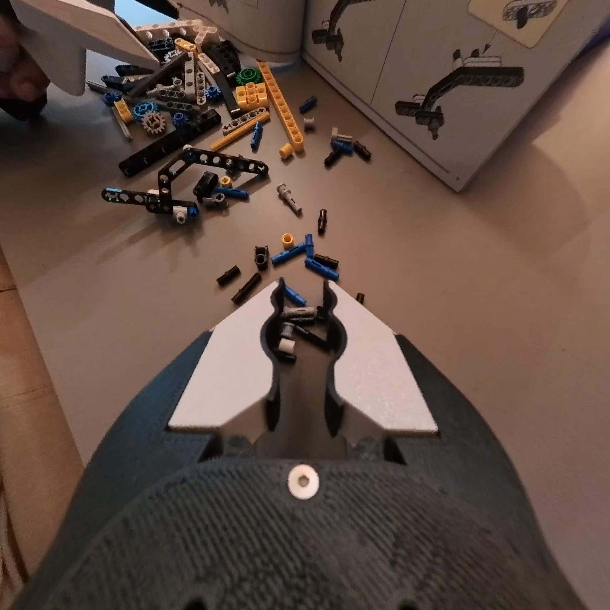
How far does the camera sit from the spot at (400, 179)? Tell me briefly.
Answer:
Close to 7.3 inches.
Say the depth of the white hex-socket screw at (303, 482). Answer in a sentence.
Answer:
I'd estimate 2.1 inches.
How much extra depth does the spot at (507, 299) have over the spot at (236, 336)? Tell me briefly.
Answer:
2.5 inches farther.
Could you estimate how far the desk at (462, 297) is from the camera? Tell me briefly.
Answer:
Around 6.2 inches.
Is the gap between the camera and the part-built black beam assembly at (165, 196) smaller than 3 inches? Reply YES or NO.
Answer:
NO
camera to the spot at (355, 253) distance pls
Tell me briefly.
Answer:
6.6 inches or so.
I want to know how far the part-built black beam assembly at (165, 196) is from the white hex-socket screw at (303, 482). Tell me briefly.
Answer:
Around 7.3 inches.
